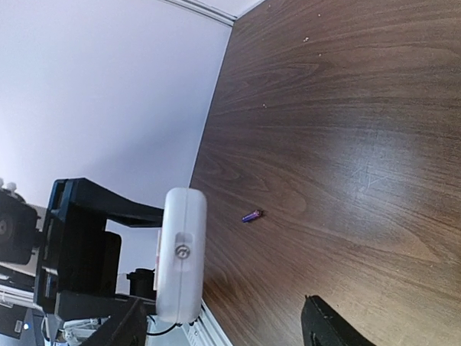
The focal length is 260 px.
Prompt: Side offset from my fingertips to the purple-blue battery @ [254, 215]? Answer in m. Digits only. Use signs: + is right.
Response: 0.052

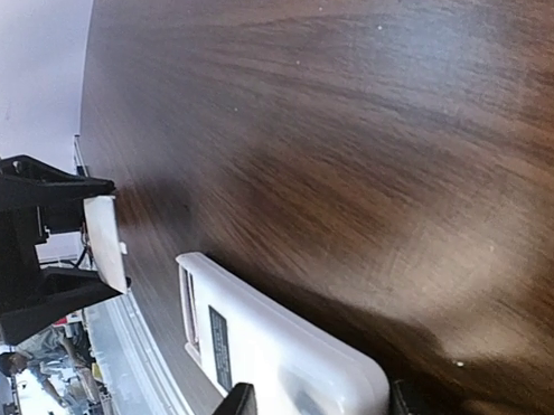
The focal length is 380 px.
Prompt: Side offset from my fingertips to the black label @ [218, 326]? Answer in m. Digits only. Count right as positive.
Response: -0.039

